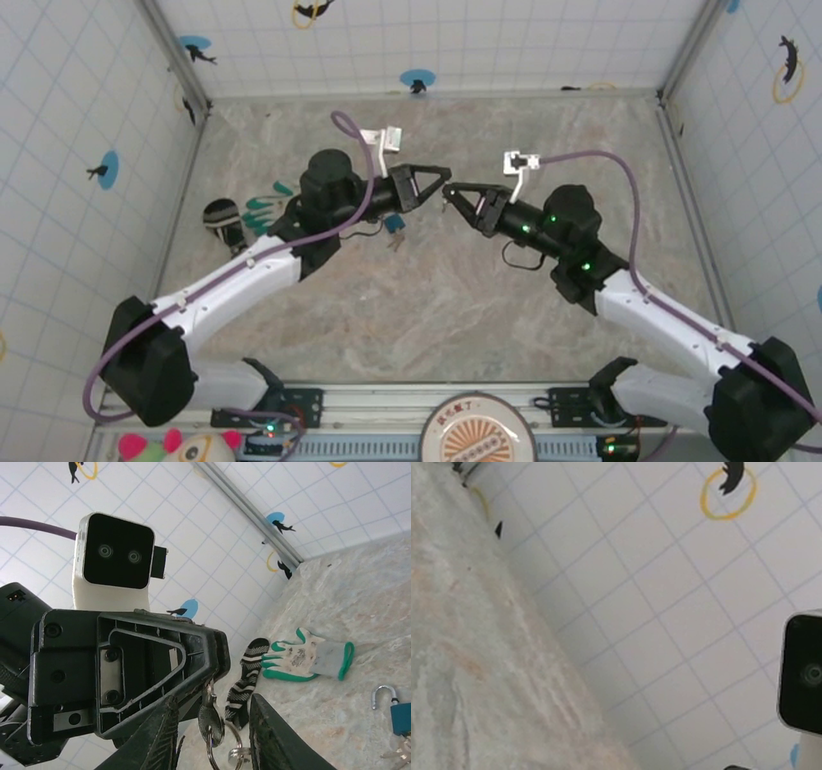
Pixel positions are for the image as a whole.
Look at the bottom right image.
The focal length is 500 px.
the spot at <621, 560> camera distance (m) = 0.743
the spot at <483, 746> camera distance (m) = 0.489
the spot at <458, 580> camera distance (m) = 0.616
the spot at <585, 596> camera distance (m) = 0.772
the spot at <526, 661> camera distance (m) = 0.621
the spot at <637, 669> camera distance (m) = 0.746
